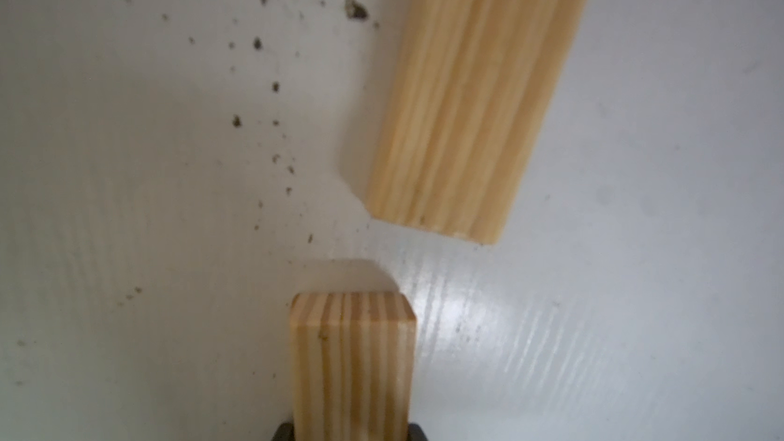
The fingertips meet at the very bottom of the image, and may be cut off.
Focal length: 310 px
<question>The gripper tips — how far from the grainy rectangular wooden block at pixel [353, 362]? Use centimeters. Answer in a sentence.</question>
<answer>Right now, the grainy rectangular wooden block at pixel [353, 362] is 3.6cm from the gripper tips.</answer>
